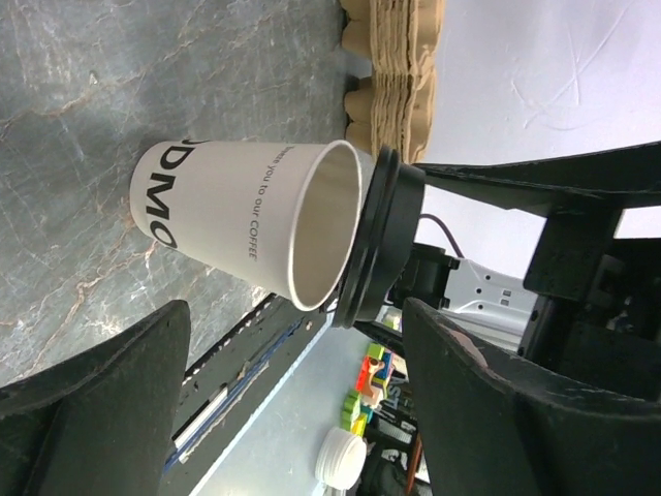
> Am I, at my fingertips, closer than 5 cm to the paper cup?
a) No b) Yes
a) No
